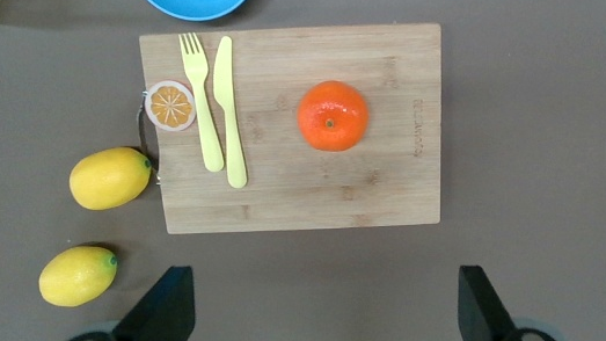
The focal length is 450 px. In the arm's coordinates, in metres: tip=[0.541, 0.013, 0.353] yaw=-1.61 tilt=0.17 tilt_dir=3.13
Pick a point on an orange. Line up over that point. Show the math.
Orange: at (333, 109)
Where the gripper would land: (344, 90)
Gap right in the image ≈ -0.011 m
Gap up in the image ≈ -0.014 m
Image right, in the arm's axes = (cos(yaw), sin(yaw)) = (cos(-1.61), sin(-1.61)) = (-0.039, -0.999)
Image up, in the arm's axes = (-sin(yaw), cos(yaw)) = (0.999, -0.039)
Move = gap right × image right + gap up × image up = -0.011 × (-0.039, -0.999) + (-0.014) × (0.999, -0.039) = (-0.014, 0.012) m
Goal = tip + move = (0.541, 0.013) + (-0.014, 0.012) = (0.527, 0.025) m
Length of the move = √((-0.014)² + 0.012²) = 0.018 m
Lined up before moving (within 0.02 m)? 0.018 < 0.02, so yes
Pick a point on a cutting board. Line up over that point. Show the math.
Cutting board: at (381, 182)
Where the gripper would land: (344, 90)
Gap right in the image ≈ 0.040 m
Gap up in the image ≈ -0.119 m
Image right, in the arm's axes = (cos(yaw), sin(yaw)) = (cos(-1.61), sin(-1.61)) = (-0.039, -0.999)
Image up, in the arm's axes = (-sin(yaw), cos(yaw)) = (0.999, -0.039)
Move = gap right × image right + gap up × image up = 0.040 × (-0.039, -0.999) + (-0.119) × (0.999, -0.039) = (-0.120, -0.035) m
Goal = tip + move = (0.541, 0.013) + (-0.120, -0.035) = (0.421, -0.022) m
Length of the move = √((-0.120)² + (-0.035)²) = 0.125 m
Lined up before moving (within 0.02 m)? 0.125 ≥ 0.02, so no
